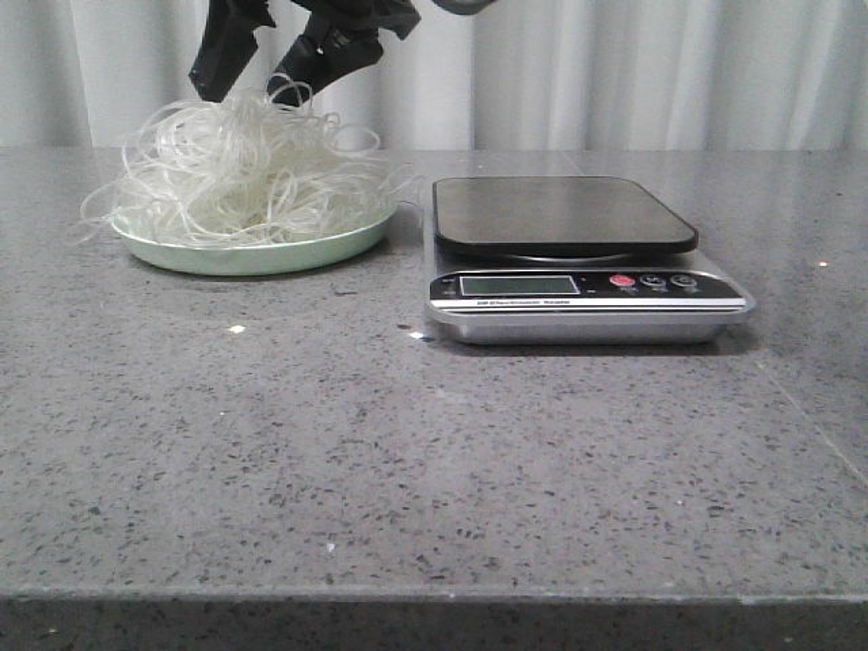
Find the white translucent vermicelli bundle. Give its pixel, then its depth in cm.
(239, 168), 77.3 cm
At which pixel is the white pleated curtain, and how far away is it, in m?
(76, 75), 0.827 m
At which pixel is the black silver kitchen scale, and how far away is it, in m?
(598, 261), 0.342 m
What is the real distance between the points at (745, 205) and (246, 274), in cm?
70.6
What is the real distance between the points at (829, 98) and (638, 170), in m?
0.21
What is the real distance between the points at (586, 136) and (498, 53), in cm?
14.5
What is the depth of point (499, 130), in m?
0.83
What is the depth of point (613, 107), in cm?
80.0
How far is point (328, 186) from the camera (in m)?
0.39
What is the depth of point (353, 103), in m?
0.75
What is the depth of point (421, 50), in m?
0.75
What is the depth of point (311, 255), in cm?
38.1
